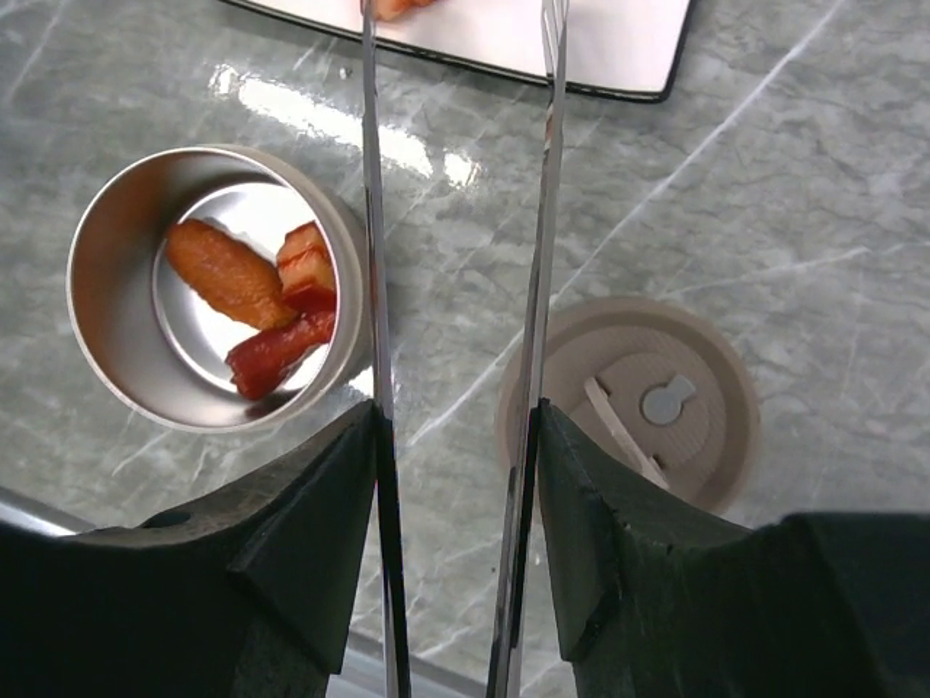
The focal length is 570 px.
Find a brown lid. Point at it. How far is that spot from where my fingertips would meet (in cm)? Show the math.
Where the fingertips would meet: at (455, 416), depth ≈ 14.9 cm
Brown lid: at (676, 384), depth ≈ 24.3 cm
Forward = object depth - fingertip depth = 24.3 - 14.9 = 9.4 cm
Right of the fingertips ≈ 9.1 cm
Down from the fingertips ≈ -0.2 cm
Distance = √(forward² + right² + down²) = √(9.4² + 9.1² + (-0.2)²) = 13.1 cm
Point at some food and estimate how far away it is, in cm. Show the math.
Pixel: (237, 282)
Edges: (169, 230), (289, 322)
Size in pixels = √((289 - 169)² + (322 - 230)²) = 151 px
Physical size ≈ 6.7 cm
Depth = focal length · physical size / size in pixels = 570 · 6.7 / 151 = 25.3 cm
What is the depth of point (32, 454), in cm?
29.1
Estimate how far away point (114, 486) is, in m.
0.29
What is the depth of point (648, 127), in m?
0.25
